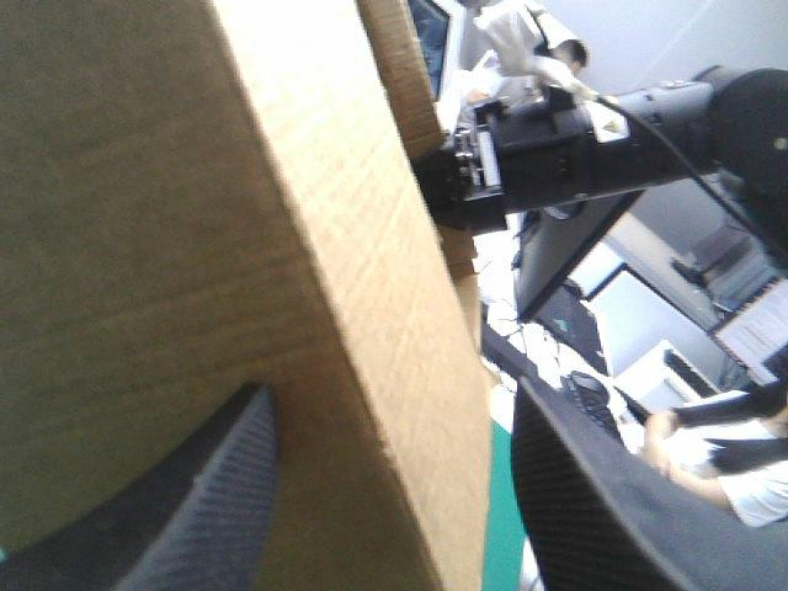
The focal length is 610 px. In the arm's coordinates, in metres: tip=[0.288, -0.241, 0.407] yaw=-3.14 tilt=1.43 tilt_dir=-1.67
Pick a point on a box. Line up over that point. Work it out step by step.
Box: pixel (217, 228)
Spot straight below the gripper: (369, 455)
Error right in the image ≈ -0.048 m
Error up in the image ≈ 0.010 m
Image right, in the arm's axes = (cos(yaw), sin(yaw)) = (cos(-3.14), sin(-3.14)) = (-1.000, -0.002)
Image up, in the arm's axes = (-sin(yaw), cos(yaw)) = (0.002, -1.000)
Move = error right · image right + error up · image up = -0.048 · (-1.000, -0.002) + 0.010 · (0.002, -1.000) = (0.048, -0.010) m
Goal = tip + move = (0.288, -0.241) + (0.048, -0.010) = (0.336, -0.251) m
Length of the move = √(0.048² + (-0.010)²) = 0.049 m
Lined up before moving (within 0.02 m)? 0.049 ≥ 0.02, so no
